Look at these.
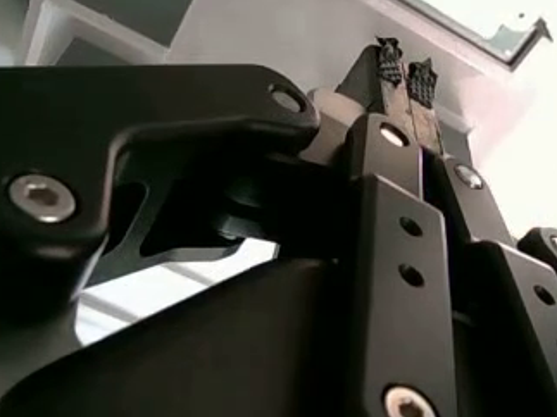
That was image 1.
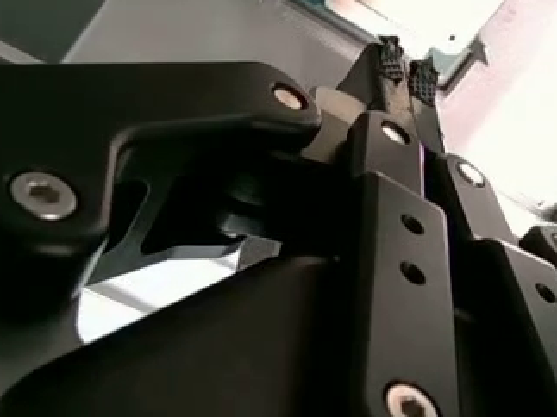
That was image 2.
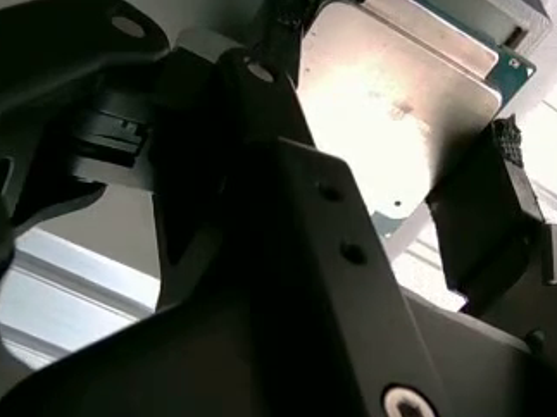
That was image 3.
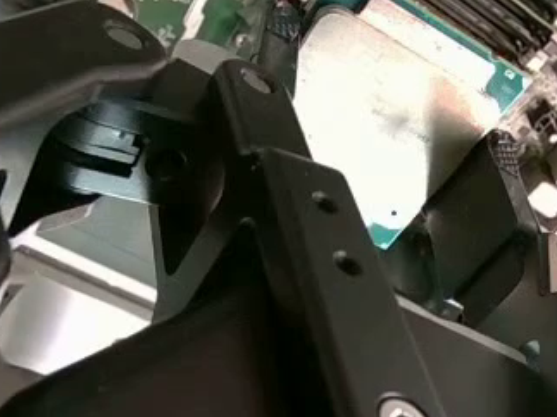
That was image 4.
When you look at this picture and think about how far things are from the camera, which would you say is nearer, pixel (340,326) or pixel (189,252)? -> Pixel (340,326)
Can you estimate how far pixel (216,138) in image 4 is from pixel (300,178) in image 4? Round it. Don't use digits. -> One inch
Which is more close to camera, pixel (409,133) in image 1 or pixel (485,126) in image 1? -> Pixel (409,133) in image 1
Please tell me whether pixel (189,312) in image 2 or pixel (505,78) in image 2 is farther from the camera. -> Pixel (505,78) in image 2
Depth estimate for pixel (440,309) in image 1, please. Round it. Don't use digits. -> Three inches
